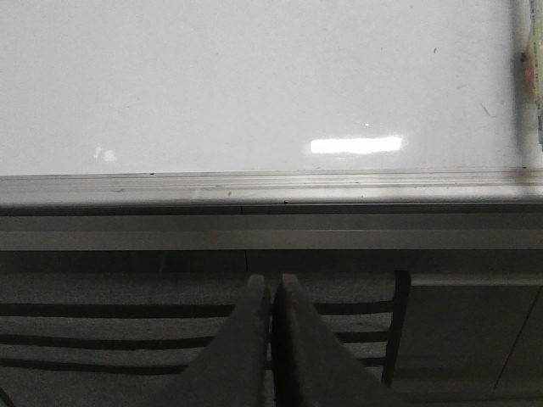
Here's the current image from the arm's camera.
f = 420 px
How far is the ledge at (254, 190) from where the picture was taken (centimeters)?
Approximately 25.6 cm
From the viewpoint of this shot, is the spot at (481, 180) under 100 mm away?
No
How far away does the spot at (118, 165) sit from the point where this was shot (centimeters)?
Approximately 26.5 cm
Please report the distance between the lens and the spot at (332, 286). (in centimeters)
Approximately 34.5 cm
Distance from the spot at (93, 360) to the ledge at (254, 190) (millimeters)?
Approximately 287 mm
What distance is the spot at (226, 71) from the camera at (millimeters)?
Approximately 256 mm
